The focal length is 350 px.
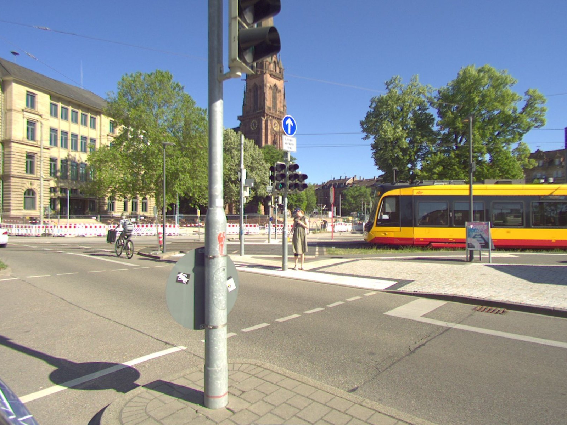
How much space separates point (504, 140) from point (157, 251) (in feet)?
137

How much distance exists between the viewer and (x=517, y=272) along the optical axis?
9.47 meters

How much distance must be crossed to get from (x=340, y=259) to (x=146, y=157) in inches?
1514

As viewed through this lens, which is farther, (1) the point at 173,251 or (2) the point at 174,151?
(2) the point at 174,151

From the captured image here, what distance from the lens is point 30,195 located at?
159 ft

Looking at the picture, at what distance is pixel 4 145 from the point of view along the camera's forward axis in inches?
1810

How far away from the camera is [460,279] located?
838 centimetres

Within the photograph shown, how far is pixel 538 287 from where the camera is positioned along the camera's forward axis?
7596mm

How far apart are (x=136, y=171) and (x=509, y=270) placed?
4282 centimetres

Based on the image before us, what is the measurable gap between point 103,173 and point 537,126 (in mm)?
53535

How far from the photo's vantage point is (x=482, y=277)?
8.68 m

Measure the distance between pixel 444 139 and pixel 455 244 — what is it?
35893 millimetres

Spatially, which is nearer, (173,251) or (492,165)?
(173,251)

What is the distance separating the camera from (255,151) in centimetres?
5942

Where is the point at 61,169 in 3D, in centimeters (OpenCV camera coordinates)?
(-3493, -660, 5500)

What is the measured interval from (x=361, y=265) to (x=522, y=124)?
137 feet

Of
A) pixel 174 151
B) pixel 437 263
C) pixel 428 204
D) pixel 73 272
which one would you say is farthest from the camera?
pixel 174 151

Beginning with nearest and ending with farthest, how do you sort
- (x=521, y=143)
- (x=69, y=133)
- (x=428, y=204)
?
(x=428, y=204) < (x=521, y=143) < (x=69, y=133)

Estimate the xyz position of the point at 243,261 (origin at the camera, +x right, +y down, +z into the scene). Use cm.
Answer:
(-147, 173, 1283)

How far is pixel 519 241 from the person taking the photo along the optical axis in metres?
17.3

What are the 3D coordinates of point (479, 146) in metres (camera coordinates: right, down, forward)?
(22.34, -7.30, 40.77)

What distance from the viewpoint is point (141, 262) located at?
41.9ft

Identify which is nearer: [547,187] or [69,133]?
[547,187]
